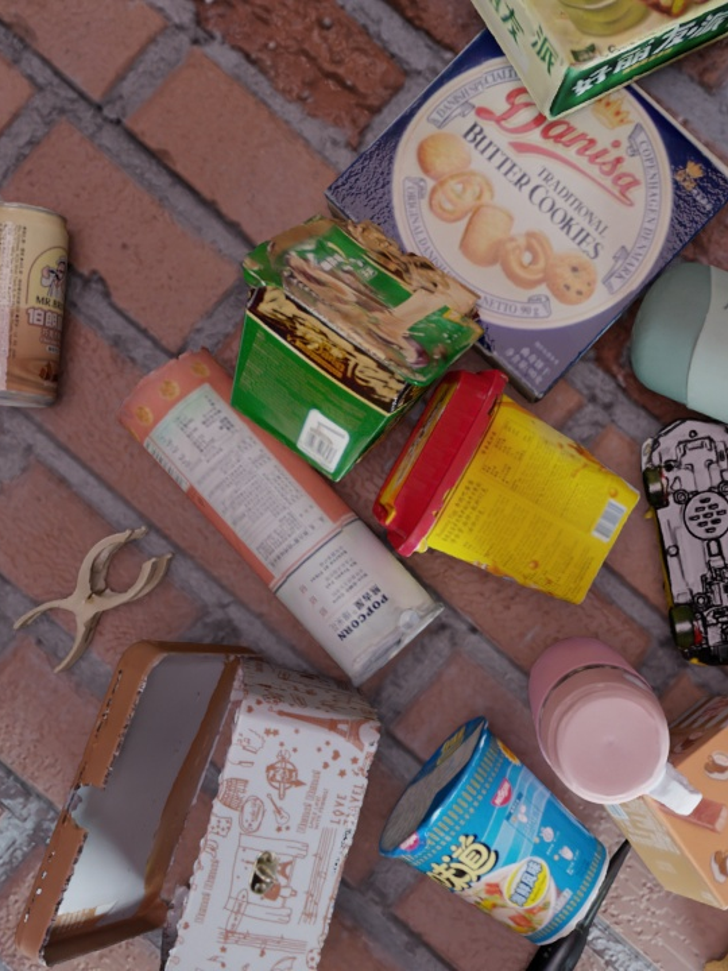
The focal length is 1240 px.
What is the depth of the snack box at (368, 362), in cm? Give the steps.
Edges: (416, 254), (276, 438)
Physical span across the line of sight ≈ 13.1 cm
Apparent span = √((416 - 276)² + (438 - 254)²) = 231 px
Depth = focal length · physical span / apparent span = 1240 · 13.1 / 231 = 70.3 cm
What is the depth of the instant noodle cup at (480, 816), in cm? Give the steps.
Edges: (414, 775), (600, 887)
Physical span across the line of sight ≈ 12.7 cm
Apparent span = √((600 - 414)² + (887 - 775)²) = 217 px
Depth = focal length · physical span / apparent span = 1240 · 12.7 / 217 = 72.6 cm
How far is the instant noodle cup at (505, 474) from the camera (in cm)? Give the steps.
Edges: (409, 437), (611, 550)
Physical span across the line of sight ≈ 13.6 cm
Apparent span = √((611 - 409)² + (550 - 437)²) = 231 px
Depth = focal length · physical span / apparent span = 1240 · 13.6 / 231 = 73.0 cm
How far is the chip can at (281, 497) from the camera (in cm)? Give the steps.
Edges: (148, 375), (402, 650)
Physical span across the line of sight ≈ 22.3 cm
Apparent span = √((402 - 148)² + (650 - 375)²) = 374 px
Depth = focal length · physical span / apparent span = 1240 · 22.3 / 374 = 73.9 cm
